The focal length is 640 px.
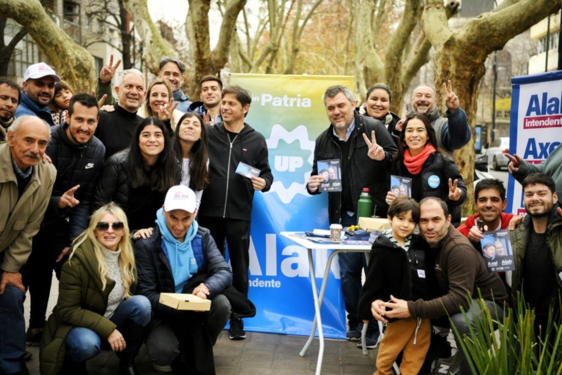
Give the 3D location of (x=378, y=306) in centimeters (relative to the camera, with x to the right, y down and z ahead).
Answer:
(69, 83, 448)

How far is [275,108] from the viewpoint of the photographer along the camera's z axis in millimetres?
6332

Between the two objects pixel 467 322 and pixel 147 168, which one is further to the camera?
pixel 147 168

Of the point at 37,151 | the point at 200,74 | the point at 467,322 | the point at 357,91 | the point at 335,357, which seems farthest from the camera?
the point at 357,91

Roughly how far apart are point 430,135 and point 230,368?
2.47 metres

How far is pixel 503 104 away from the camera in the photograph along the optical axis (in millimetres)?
59812

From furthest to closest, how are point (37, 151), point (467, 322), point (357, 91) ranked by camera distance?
point (357, 91), point (37, 151), point (467, 322)

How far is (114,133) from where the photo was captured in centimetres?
552

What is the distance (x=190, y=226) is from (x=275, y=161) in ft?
5.71

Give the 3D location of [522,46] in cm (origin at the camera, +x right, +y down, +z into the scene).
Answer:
(1989, -1160, 5250)

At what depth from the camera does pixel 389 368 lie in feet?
14.9

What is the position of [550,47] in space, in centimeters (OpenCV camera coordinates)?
(2026, -1050, 4791)

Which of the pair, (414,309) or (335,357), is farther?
(335,357)

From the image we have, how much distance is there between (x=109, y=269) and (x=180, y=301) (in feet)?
2.03

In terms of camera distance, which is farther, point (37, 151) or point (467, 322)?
point (37, 151)

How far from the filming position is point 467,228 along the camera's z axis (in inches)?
196

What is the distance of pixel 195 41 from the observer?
12.8 m

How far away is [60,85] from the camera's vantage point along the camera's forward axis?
19.9 feet

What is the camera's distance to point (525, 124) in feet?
20.7

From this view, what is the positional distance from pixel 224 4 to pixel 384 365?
19.3m

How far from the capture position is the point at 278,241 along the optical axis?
20.3 ft

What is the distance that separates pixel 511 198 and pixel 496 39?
14.5 ft

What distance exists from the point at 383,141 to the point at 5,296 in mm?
3324
